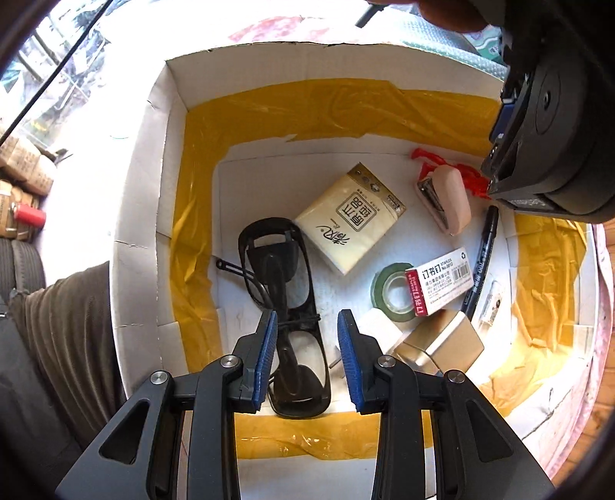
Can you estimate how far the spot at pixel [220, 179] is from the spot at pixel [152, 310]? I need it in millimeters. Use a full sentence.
The spot at pixel [152, 310] and the spot at pixel [220, 179] sit about 157 millimeters from each other.
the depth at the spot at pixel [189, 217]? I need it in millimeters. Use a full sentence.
The camera is separated from the spot at pixel [189, 217] by 159 millimeters.
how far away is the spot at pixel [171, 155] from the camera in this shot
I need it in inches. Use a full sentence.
Measured from the camera, the spot at pixel [171, 155] is 5.0 inches away.
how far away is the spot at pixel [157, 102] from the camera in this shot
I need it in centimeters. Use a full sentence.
Looking through the camera, the spot at pixel [157, 102] is about 10.1 centimeters away.
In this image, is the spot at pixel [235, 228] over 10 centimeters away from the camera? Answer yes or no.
Yes
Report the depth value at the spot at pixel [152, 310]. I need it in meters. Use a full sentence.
The camera is separated from the spot at pixel [152, 310] by 0.097 meters.
